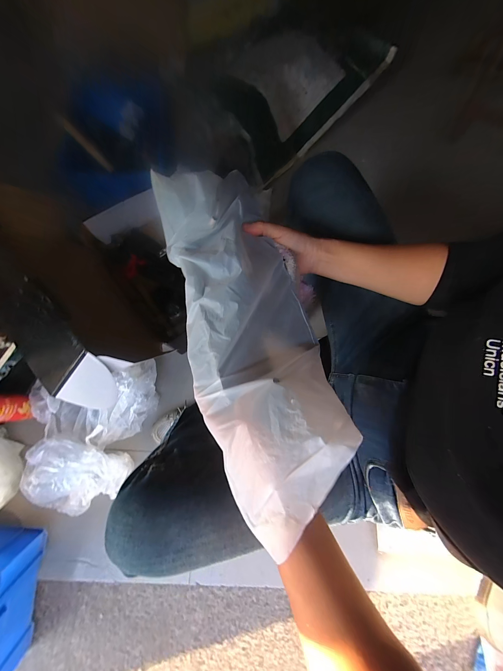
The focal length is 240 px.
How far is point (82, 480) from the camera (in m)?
0.548
